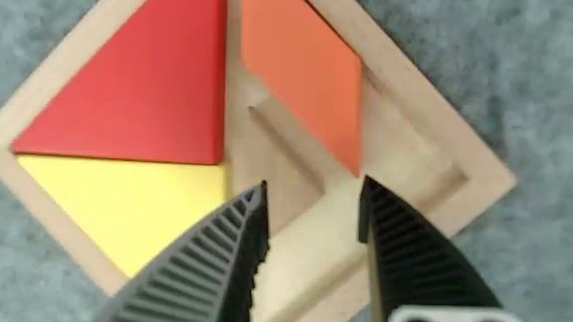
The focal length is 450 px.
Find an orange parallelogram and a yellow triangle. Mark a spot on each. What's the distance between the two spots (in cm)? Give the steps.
Orange parallelogram: pixel (298, 52), depth ≈ 13.6 cm
Yellow triangle: pixel (129, 206), depth ≈ 14.7 cm
Difference in the image plane ≈ 7.4 cm
Depth difference = 14.7 − 13.6 = 1.1 cm
Total distance = √(difference in the image plane² + depth difference²) = √(7.4² + 1.1²) = 7.5 cm
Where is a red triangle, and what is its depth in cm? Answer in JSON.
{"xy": [149, 72], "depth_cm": 14.0}
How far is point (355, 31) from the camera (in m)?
0.132
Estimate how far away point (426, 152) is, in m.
0.138
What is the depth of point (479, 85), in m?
0.137
